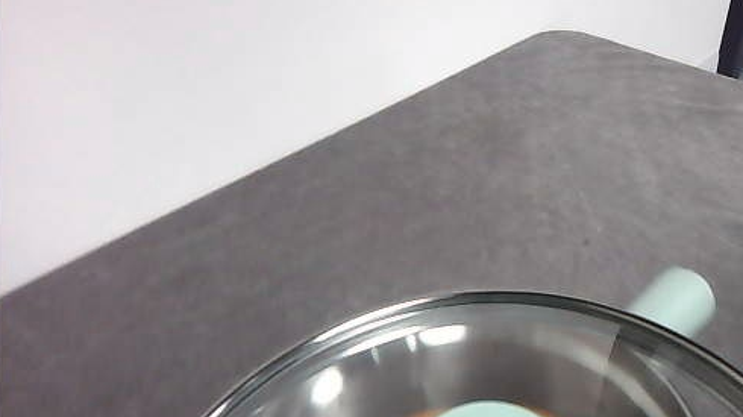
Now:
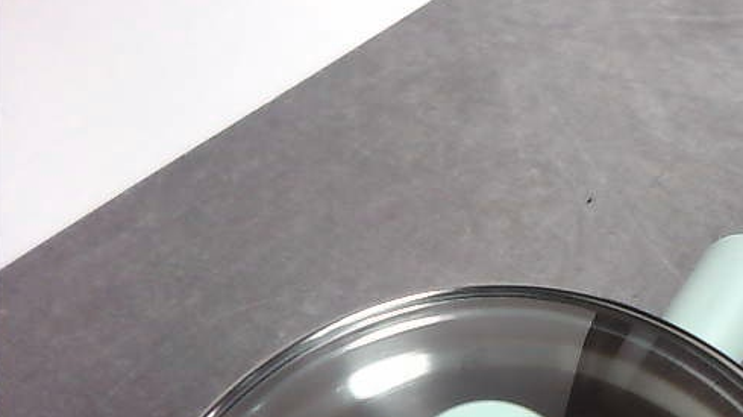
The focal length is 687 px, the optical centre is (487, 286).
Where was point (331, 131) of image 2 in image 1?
[380, 164]
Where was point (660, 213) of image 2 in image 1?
[641, 259]
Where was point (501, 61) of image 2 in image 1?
[527, 122]
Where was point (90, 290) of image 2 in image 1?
[178, 268]
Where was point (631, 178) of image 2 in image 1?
[622, 229]
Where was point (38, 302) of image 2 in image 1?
[136, 272]
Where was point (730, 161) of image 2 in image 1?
[704, 225]
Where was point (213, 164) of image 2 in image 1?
[281, 180]
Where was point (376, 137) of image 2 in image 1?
[417, 173]
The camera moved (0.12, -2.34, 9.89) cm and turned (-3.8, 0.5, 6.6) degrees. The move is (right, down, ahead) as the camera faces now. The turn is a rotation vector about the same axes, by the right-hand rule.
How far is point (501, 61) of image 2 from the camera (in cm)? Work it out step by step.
Same point in image 1: (527, 122)
Lens distortion: small
Without the rotation = (527, 122) rotated by (3.8, -0.5, -6.6) degrees = (500, 70)
Disparity in y = 70 − 61 = 9 px, too small to triangulate
Estimated depth ≈ 59.4 cm
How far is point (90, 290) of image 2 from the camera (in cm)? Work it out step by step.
Same point in image 1: (178, 268)
Lens distortion: small
Without the rotation = (178, 268) rotated by (3.8, -0.5, -6.6) degrees = (167, 258)
Disparity in x = 167 − 90 = 77 px
Pixels from centre = 167 − 487 = -320 px
Depth = (focal length × move right − pixels from centre × move ahead) / disparity = (687 × 0.12 − (-320) × 9.89) / 77 = (82.44 − (-3164.8)) / 77 = 3247.24 / 77 = 42.2 cm
